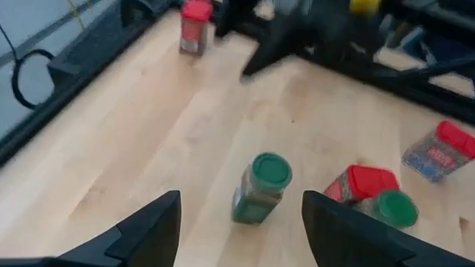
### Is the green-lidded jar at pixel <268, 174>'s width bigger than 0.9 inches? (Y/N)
Y

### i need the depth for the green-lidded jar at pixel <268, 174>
11.5 inches

